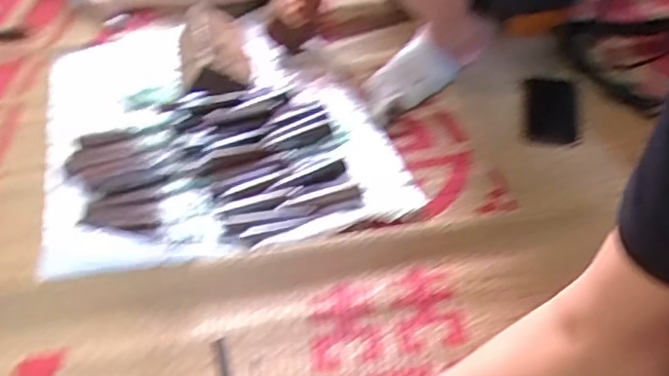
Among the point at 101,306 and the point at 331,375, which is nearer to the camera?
the point at 331,375

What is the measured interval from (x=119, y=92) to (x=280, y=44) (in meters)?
0.276

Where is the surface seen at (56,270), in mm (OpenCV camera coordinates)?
(-331, 98, 698)

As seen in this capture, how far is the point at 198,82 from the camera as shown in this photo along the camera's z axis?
3.111 feet

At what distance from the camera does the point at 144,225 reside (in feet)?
2.508

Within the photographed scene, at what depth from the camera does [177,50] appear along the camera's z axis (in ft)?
3.236

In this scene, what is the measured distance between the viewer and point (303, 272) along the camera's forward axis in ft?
2.270

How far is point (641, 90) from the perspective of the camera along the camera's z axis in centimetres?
88.1

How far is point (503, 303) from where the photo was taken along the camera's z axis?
0.643 meters

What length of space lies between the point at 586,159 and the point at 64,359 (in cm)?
68.7

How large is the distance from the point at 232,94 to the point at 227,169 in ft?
0.512

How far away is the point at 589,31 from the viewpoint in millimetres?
957

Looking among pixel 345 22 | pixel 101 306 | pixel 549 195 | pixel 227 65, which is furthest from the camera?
pixel 345 22

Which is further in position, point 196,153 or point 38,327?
point 196,153

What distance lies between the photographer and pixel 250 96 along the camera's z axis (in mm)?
931

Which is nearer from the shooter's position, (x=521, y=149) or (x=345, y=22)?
(x=521, y=149)

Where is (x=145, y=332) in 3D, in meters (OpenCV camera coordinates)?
(-0.210, 0.161, 0.653)

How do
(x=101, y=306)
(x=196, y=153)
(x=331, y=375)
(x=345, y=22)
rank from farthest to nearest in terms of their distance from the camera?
(x=345, y=22) → (x=196, y=153) → (x=101, y=306) → (x=331, y=375)

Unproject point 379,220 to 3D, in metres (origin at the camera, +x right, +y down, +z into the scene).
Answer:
(0.056, 0.040, 0.727)

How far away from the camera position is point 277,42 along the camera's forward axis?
999 mm

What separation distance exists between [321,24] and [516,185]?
19.41 inches

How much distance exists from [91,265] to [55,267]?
0.131 ft

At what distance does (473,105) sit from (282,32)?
1.113 ft
